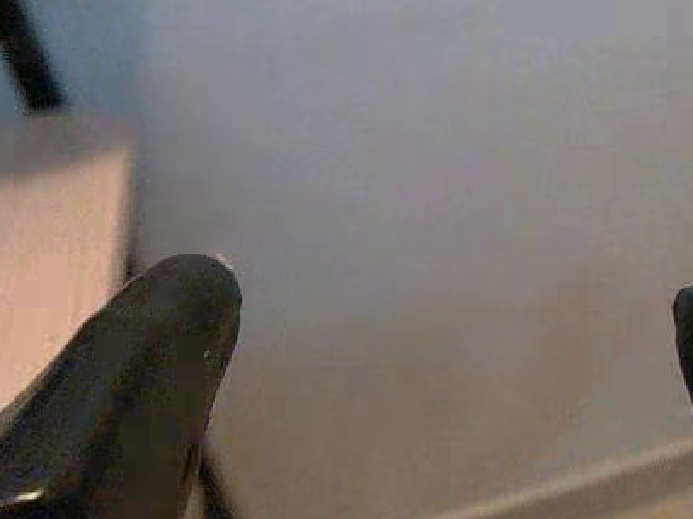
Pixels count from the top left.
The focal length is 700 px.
Which object, the spot at pixel [77, 164] or the spot at pixel [387, 82], has more distance to the camera? -> spot at pixel [387, 82]
Range to the spot at pixel [60, 16] (cm)? Leave out the unit. -> 38.8
Say whether the spot at pixel [200, 46] is located less than 70 centimetres from the camera that shot this. (yes/no) -> Yes.
Distance of the spot at pixel [292, 5] from the lens (cm)? Leave out the unit. -> 42.3
Depth of the spot at pixel [74, 424] from the viewer (cm)? Leave out the unit. -> 6.4
Is the separation between the spot at pixel [120, 160] and the camera under 40 centimetres? (yes/no) -> Yes.
